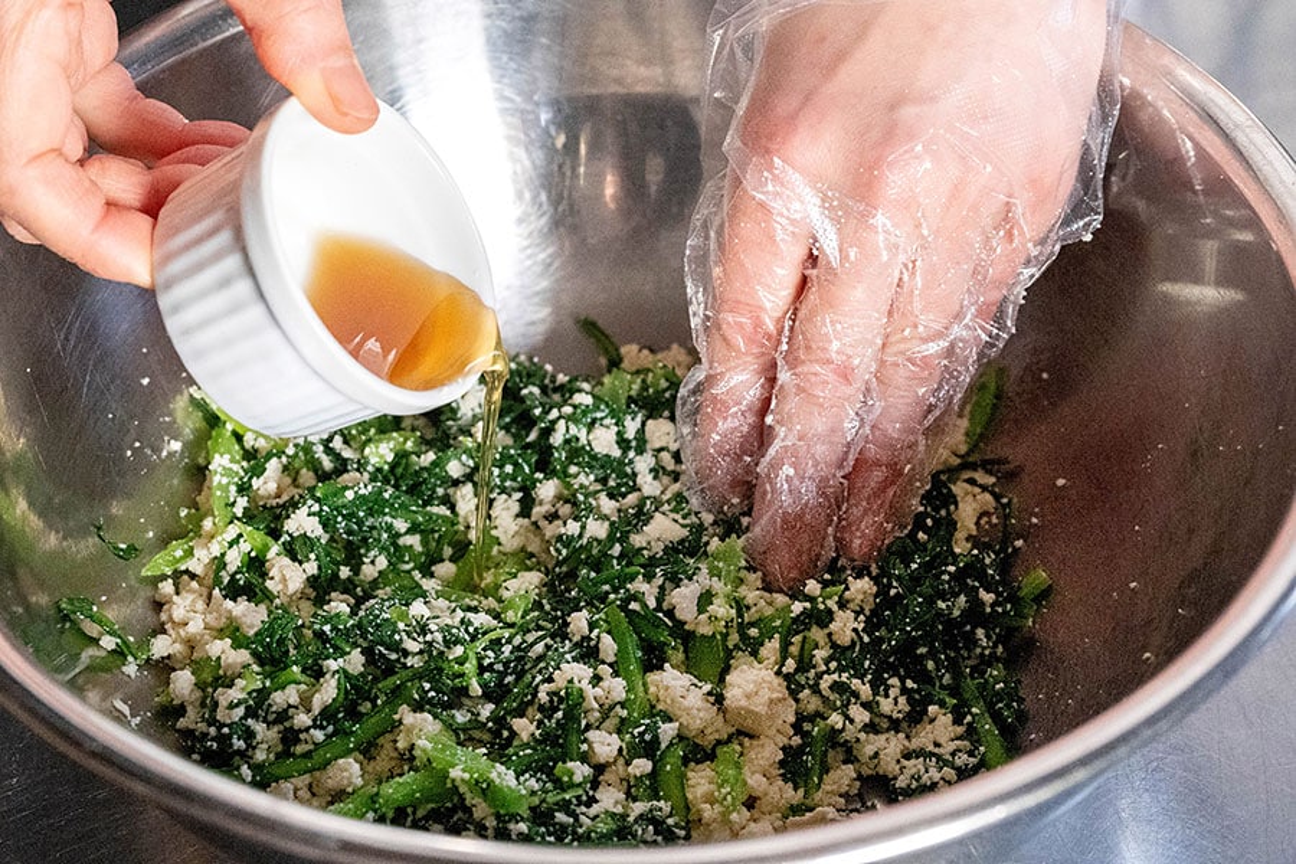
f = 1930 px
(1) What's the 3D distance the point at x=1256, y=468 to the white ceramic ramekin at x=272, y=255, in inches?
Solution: Roughly 8.9 inches.
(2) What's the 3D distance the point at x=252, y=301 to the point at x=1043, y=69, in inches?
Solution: Roughly 7.6 inches.
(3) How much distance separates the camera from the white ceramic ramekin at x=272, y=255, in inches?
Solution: Roughly 16.0 inches.
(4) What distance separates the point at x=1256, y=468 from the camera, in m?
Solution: Roughly 0.440 meters.
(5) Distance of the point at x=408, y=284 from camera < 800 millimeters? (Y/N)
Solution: Y.
